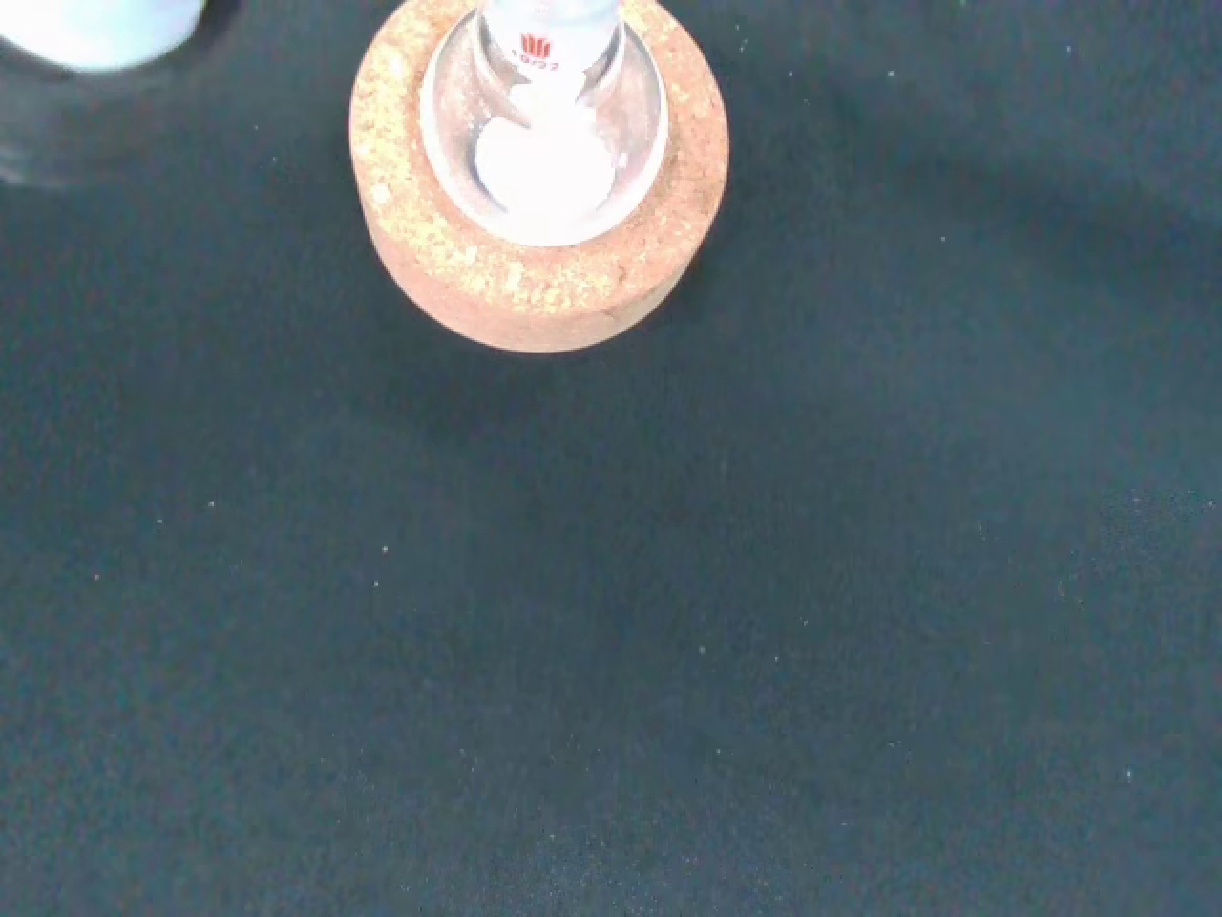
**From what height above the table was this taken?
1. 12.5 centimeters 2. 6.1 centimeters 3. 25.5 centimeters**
3. 25.5 centimeters

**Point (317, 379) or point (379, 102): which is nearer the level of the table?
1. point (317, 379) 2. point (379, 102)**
1. point (317, 379)

